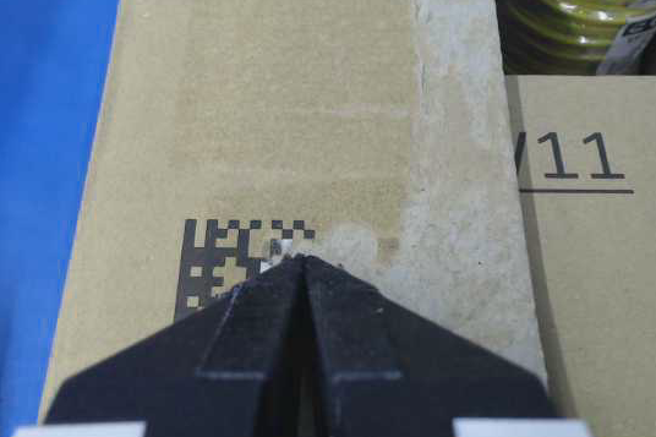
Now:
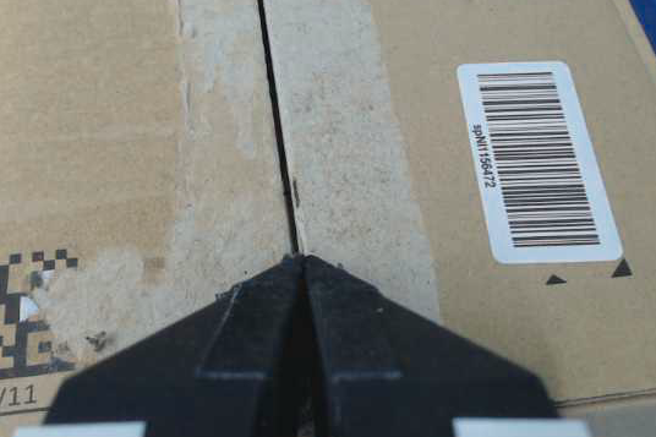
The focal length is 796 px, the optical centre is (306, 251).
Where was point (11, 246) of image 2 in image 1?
[251, 212]
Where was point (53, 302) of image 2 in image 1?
hidden
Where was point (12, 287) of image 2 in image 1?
[253, 251]
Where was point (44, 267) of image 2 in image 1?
[283, 235]
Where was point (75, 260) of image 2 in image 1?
[312, 232]
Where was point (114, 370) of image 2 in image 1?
on the gripper
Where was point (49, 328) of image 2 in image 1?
hidden
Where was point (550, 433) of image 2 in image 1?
on the gripper
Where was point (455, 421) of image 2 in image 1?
on the gripper
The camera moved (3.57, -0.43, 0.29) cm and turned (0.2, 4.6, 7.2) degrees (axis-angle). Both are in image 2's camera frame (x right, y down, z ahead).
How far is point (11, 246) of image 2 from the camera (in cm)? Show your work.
Match in image 1: (251, 212)
Lens distortion: small
With the camera's turn undone = (251, 212) rotated by (-0.2, -4.6, -7.2) degrees = (182, 226)
Shift in x = 182 − 11 = 171 px
Pixels from centre = 182 − 306 = -124 px
Depth = (focal length × move right − pixels from centre × move ahead) ÷ shift = (796 × 3.57 − (-124) × 0.29) ÷ 171 = (2841.72 − (-35.96)) ÷ 171 = 2877.68 ÷ 171 = 16.8 cm
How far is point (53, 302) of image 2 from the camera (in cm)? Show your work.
Match in image 1: hidden, so can't triangulate
Depth ≈ 16.1 cm
